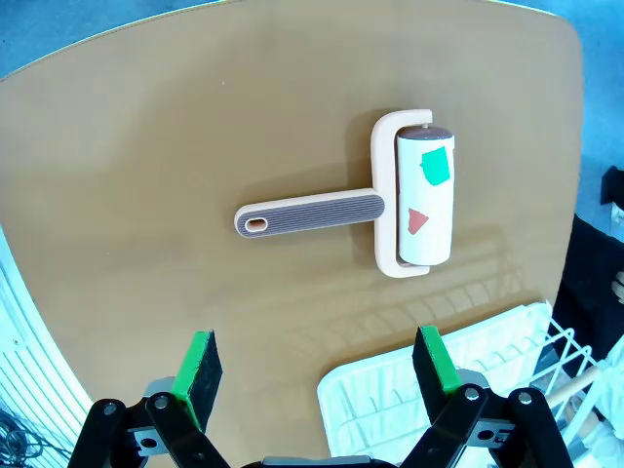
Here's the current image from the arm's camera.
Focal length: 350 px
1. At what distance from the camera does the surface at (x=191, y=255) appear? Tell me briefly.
Estimated at 11 in.
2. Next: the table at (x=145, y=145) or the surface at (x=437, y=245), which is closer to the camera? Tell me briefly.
That would be the table at (x=145, y=145).
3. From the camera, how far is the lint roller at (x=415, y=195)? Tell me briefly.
Maybe 10 in.
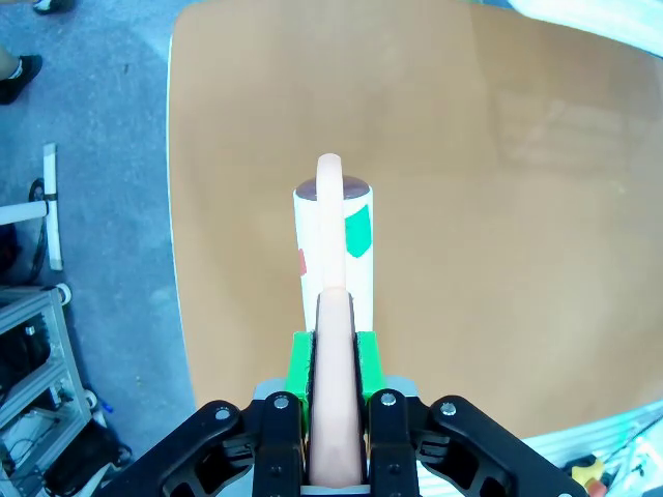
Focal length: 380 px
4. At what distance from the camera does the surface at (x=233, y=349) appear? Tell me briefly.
Estimated at 17 in.
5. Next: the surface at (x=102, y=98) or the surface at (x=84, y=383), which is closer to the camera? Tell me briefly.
That would be the surface at (x=102, y=98).
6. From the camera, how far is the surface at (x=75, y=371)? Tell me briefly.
Maybe 48 in.
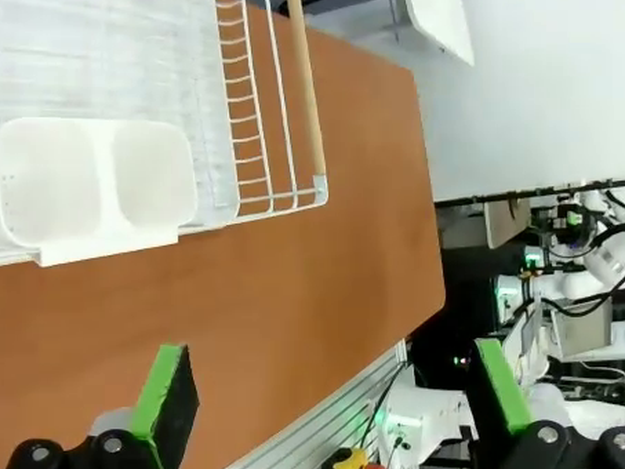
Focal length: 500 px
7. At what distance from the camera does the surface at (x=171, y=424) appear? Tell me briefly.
Estimated at 5 in.
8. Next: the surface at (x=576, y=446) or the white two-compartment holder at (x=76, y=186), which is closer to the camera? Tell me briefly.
That would be the surface at (x=576, y=446).
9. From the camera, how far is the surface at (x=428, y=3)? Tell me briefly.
Maybe 51 in.
